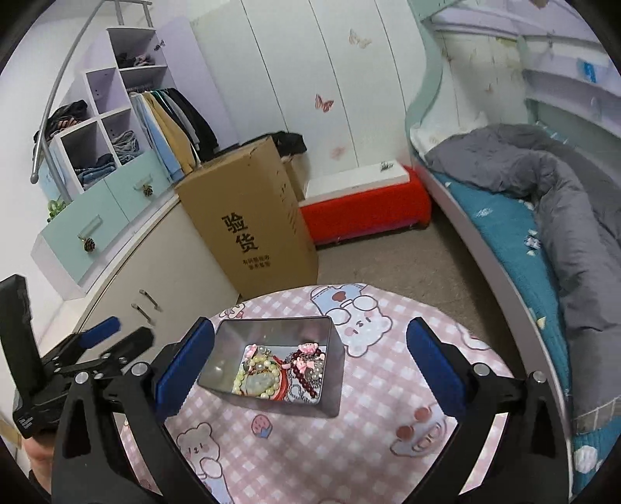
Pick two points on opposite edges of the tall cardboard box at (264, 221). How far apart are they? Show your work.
True size ≈ 50.7 cm
Edges: (208, 246), (298, 207)
Size in pixels = √((298 − 208)² + (246 − 207)²) = 98 px
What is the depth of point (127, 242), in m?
0.784
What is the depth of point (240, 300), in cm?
139.4
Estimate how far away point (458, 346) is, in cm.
21.8
